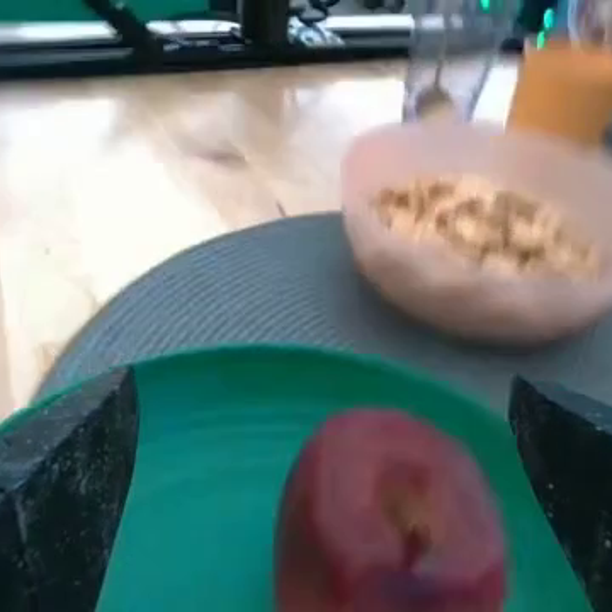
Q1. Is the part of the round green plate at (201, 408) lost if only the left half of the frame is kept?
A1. no

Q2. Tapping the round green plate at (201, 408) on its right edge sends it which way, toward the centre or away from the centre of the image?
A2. away from the centre

